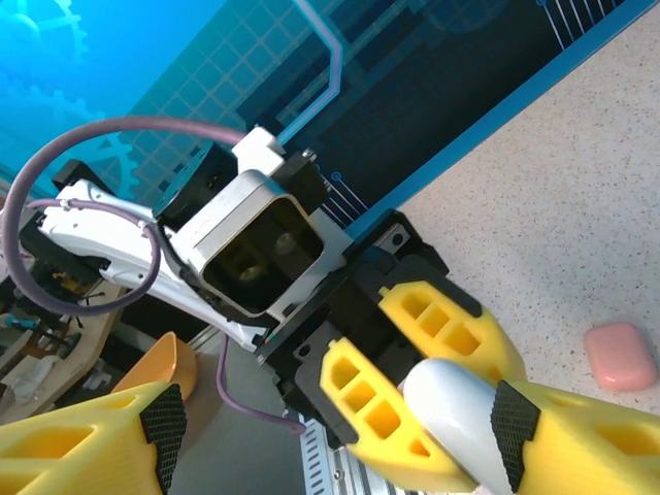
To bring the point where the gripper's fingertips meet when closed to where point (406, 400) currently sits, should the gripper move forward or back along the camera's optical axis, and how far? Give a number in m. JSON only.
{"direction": "forward", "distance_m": 0.038}

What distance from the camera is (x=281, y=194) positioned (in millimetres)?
135

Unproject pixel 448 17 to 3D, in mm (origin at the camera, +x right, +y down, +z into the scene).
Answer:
(181, -365, 622)

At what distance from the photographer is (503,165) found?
0.596 meters

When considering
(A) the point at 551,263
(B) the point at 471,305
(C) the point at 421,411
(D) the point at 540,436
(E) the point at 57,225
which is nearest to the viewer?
(D) the point at 540,436

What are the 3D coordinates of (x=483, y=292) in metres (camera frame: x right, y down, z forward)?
(0.184, 0.049, 0.488)

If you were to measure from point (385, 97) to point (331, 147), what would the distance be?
0.123m

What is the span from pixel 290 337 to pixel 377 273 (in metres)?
0.047

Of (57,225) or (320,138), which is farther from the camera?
(320,138)

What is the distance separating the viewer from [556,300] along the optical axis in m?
0.421

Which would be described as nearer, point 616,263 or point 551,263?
point 616,263

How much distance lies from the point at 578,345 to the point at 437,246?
0.793 feet

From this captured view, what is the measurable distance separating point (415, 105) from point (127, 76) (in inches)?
18.10

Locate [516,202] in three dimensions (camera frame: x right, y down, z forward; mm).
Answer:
(247, -66, 538)

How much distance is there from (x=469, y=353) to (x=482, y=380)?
0.021 meters

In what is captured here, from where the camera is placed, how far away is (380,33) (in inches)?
24.45

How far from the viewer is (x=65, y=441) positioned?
0.071 metres

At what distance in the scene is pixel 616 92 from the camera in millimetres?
535

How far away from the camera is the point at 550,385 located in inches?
14.85

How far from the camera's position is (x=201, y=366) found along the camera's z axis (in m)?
0.846

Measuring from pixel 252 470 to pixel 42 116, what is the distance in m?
0.619

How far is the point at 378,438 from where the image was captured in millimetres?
133

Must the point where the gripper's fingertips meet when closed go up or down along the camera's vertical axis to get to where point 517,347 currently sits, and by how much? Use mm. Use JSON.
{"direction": "down", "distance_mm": 65}

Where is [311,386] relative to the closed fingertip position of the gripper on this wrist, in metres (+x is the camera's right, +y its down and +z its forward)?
(-0.009, 0.017, 0.062)

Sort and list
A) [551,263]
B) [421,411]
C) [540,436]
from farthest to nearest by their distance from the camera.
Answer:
[551,263] → [421,411] → [540,436]

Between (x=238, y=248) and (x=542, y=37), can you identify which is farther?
(x=542, y=37)

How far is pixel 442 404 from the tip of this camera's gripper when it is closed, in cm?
4.1
